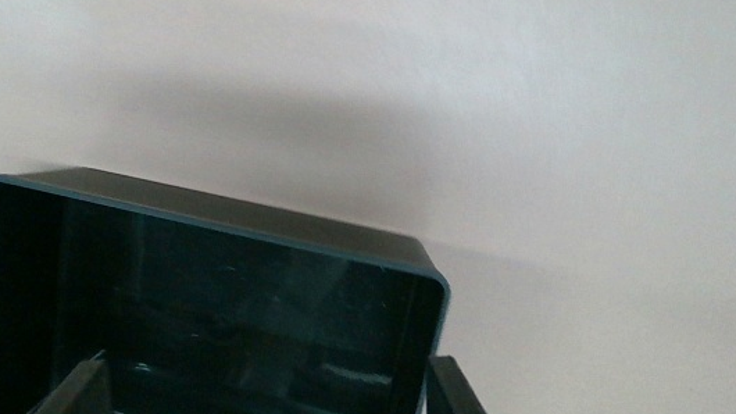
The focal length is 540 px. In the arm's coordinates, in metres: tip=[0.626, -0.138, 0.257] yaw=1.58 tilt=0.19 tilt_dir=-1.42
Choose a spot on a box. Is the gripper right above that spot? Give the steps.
Box: at (265, 335)
Going straight down, the gripper lands at: (328, 244)
Error right in the picture ≈ -0.067 m
Error up in the picture ≈ -0.109 m
Picture right, in the arm's axes = (cos(yaw), sin(yaw)) = (cos(1.58), sin(1.58)) = (-0.009, 1.000)
Picture up, in the arm's axes = (-sin(yaw), cos(yaw)) = (-1.000, -0.009)
Move = error right * picture right + error up * picture up = -0.067 * (-0.009, 1.000) + (-0.109) * (-1.000, -0.009) = (0.110, -0.066) m
New position = tip + move = (0.626, -0.138) + (0.110, -0.066) = (0.736, -0.204) m
Distance to move = sqrt(0.110^2 + (-0.066)^2) = 0.128 m
Lined up (within 0.02 m)? 0.128 >= 0.02, so no
